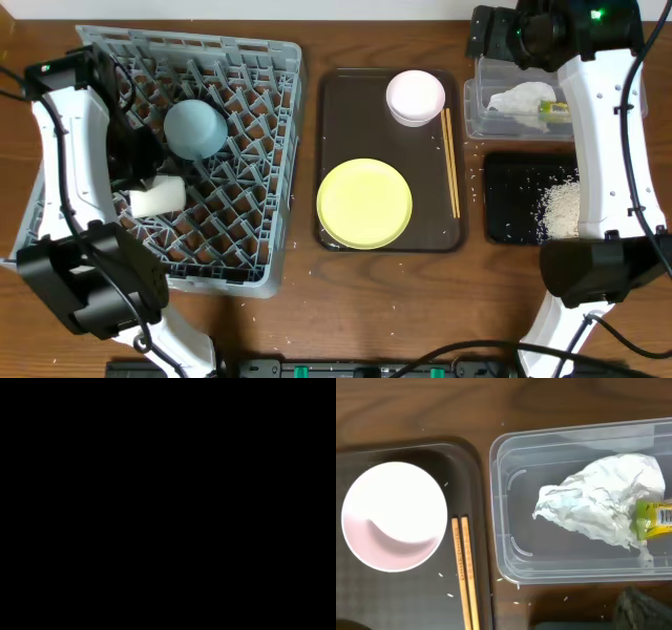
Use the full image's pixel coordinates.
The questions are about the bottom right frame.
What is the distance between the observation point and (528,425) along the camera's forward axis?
0.39 m

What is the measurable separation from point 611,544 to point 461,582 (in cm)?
17.2

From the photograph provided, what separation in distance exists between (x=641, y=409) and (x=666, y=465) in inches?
2.87

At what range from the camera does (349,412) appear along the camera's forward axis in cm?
38.7

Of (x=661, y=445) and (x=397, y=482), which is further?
(x=661, y=445)

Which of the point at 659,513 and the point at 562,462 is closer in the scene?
the point at 659,513

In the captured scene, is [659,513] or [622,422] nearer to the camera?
[659,513]

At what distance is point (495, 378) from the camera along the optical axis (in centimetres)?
39.5

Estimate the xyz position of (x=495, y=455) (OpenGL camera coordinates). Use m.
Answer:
(-0.012, 0.059, -0.376)

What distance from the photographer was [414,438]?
1.259 feet

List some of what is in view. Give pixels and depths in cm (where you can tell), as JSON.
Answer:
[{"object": "crumpled tissue", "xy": [598, 500], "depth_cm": 35.4}, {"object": "clear tub", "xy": [509, 521]}]

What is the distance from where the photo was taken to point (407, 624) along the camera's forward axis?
358mm

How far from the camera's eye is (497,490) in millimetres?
371

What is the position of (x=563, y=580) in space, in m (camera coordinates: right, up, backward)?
(0.065, -0.086, -0.365)

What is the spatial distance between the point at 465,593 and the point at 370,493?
0.16m

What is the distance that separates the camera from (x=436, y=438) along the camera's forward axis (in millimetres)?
384

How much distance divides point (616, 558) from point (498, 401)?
0.23m

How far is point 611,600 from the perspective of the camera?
1.207ft
